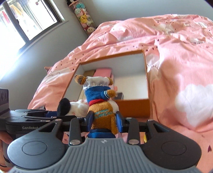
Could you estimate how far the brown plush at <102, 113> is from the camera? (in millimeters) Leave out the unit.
139
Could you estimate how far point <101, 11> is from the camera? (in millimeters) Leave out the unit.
1607
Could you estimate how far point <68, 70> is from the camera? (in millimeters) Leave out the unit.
614
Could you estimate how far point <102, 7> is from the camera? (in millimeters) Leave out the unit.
1521
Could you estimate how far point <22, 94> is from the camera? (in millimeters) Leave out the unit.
1004
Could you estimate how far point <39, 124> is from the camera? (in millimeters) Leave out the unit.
115
